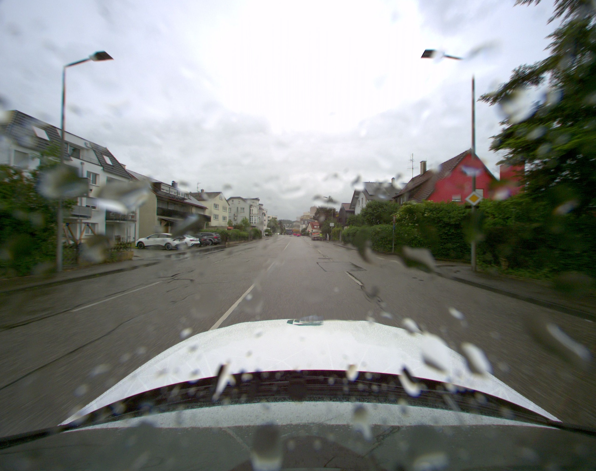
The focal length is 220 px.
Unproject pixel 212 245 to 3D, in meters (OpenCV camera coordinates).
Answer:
(-11.53, 1.38, 28.70)

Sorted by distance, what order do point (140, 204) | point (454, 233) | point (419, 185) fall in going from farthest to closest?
1. point (140, 204)
2. point (419, 185)
3. point (454, 233)

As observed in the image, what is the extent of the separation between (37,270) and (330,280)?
10.9 metres

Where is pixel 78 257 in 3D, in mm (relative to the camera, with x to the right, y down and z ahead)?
(-10075, 1037, 10047)

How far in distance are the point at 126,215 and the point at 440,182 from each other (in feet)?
122

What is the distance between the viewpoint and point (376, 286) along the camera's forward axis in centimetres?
649

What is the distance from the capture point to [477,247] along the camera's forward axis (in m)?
8.81

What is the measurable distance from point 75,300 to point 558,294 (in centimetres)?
1140

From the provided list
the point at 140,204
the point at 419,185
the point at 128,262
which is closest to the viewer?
the point at 128,262

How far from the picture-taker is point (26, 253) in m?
8.09

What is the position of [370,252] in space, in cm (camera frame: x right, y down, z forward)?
(573, 151, 1864)

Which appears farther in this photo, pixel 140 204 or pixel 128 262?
pixel 140 204

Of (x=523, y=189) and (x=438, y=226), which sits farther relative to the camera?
(x=438, y=226)

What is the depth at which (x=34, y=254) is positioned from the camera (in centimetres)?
839

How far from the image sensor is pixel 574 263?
18.7 feet

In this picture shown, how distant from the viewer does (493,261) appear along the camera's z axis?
8.27 m

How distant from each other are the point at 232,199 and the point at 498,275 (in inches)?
2767

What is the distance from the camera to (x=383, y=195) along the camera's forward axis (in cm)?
3674

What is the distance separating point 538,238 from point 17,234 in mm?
17021

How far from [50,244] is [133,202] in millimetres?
27351

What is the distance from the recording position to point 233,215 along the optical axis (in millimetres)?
70534

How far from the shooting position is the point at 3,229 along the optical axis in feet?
24.2

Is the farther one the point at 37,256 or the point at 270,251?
the point at 270,251
